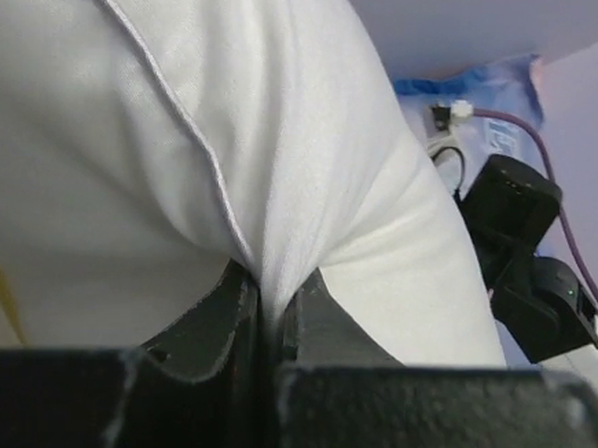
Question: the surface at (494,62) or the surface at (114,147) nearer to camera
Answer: the surface at (114,147)

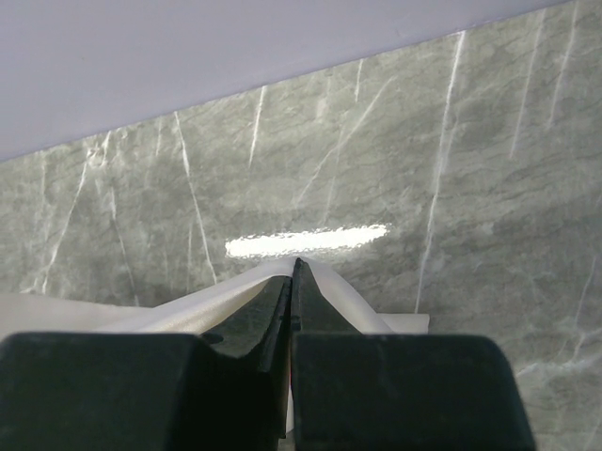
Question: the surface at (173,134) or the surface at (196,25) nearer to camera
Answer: the surface at (196,25)

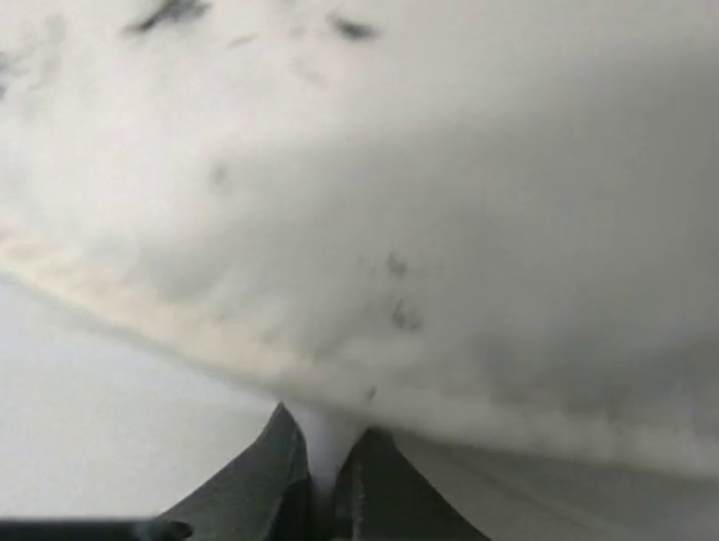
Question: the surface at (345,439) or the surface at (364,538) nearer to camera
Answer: the surface at (364,538)

